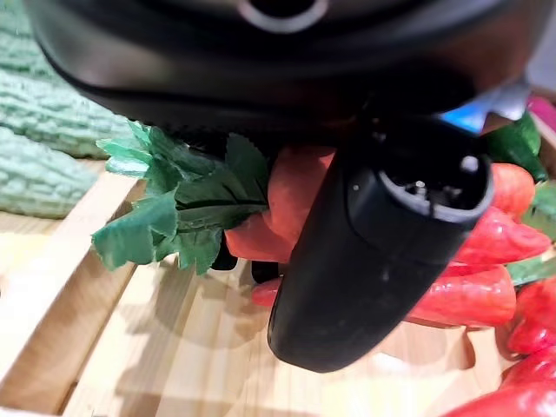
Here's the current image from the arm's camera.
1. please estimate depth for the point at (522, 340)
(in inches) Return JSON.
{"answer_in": 5.1}
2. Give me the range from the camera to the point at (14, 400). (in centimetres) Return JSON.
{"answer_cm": 7.6}
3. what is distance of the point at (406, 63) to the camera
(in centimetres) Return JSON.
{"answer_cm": 4.7}
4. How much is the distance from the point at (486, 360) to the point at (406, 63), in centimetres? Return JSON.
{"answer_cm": 15.5}
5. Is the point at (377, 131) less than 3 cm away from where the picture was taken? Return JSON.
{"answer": false}
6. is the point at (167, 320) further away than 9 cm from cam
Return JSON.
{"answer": true}
